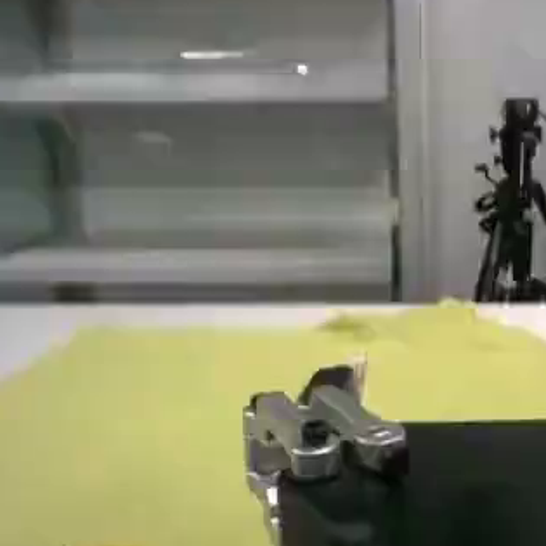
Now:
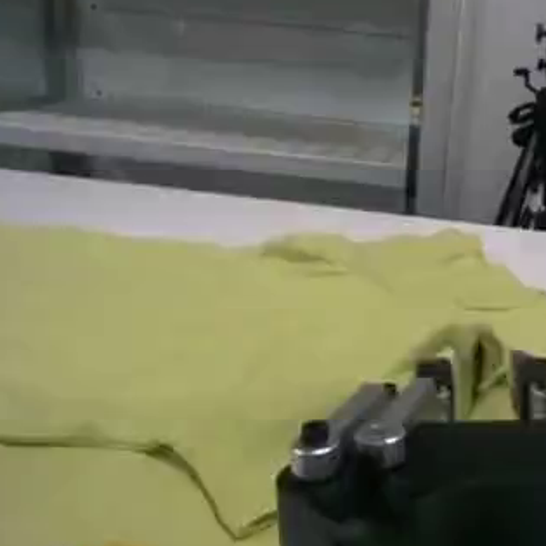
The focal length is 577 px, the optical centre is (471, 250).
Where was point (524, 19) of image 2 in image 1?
[477, 122]
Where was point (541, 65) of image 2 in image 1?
[497, 160]
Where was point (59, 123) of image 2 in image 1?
[71, 259]
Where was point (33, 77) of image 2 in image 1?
[40, 219]
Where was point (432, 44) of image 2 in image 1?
[403, 156]
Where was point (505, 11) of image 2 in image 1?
[459, 117]
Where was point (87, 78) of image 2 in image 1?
[88, 215]
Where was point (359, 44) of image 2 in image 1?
[335, 159]
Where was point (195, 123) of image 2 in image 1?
[193, 245]
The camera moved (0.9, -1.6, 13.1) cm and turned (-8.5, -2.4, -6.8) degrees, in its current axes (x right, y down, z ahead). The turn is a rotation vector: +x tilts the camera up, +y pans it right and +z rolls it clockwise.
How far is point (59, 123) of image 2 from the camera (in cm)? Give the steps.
Match in image 1: (71, 259)
Lens distortion: too large to triangulate
Depth ≈ 111.3 cm
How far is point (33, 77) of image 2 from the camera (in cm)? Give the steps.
Match in image 1: (40, 219)
Lens distortion: too large to triangulate
Depth ≈ 128.0 cm
